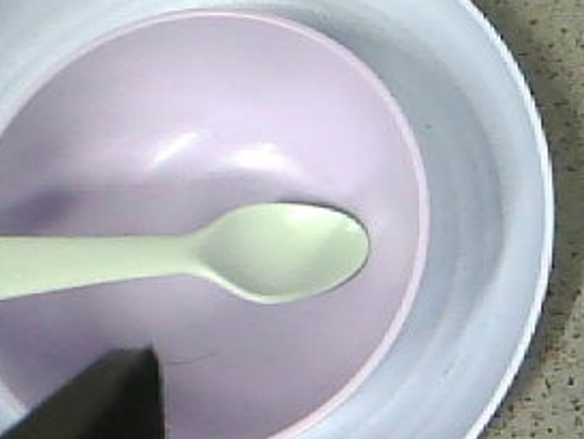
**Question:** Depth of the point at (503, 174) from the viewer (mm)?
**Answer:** 339 millimetres.

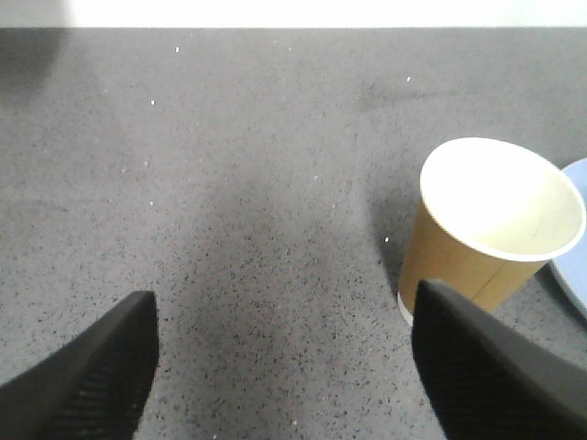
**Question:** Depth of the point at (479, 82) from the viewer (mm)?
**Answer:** 553 millimetres.

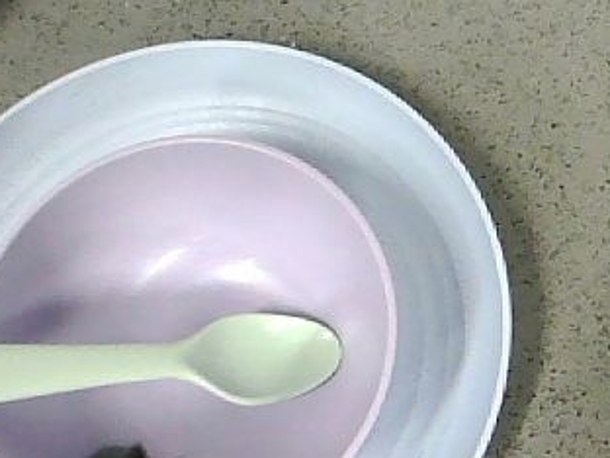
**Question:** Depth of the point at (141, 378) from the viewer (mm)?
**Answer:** 318 millimetres.

